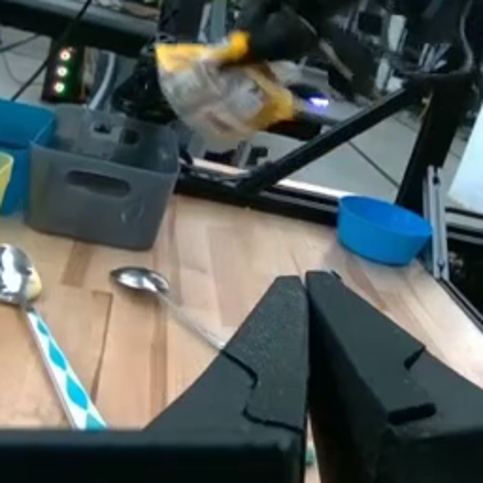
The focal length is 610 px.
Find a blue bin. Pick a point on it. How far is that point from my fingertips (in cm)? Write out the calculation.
Where the fingertips would meet: at (299, 299), depth ~ 11.0 cm
Blue bin: at (382, 231), depth ~ 69.8 cm
Forward = object depth - fingertip depth = 69.8 - 11.0 = 58.8 cm
Right of the fingertips ~ 14.8 cm
Down from the fingertips ~ 2.5 cm
Straight-line distance = sqrt(forward**2 + right**2 + down**2) = sqrt(58.8**2 + 14.8**2 + 2.5**2) = 60.7 cm
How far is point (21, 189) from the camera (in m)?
0.574
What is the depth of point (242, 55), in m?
0.521
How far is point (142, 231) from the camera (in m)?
0.570
